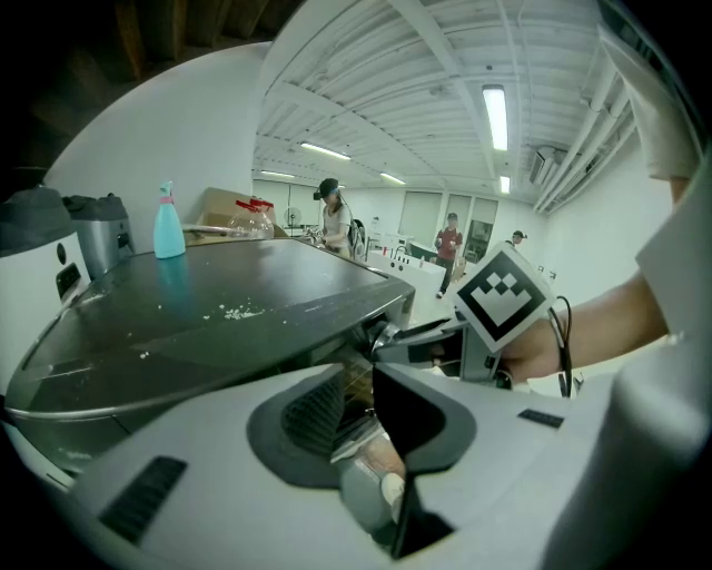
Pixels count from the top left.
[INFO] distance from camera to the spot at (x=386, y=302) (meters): 0.224
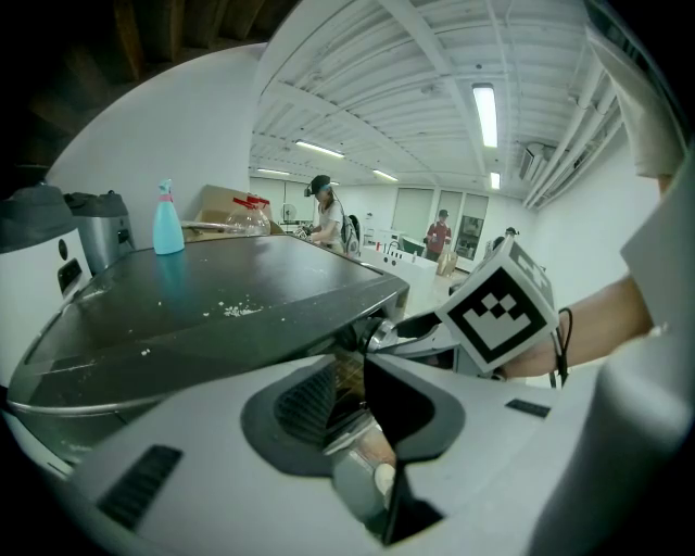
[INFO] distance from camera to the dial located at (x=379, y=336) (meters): 0.208
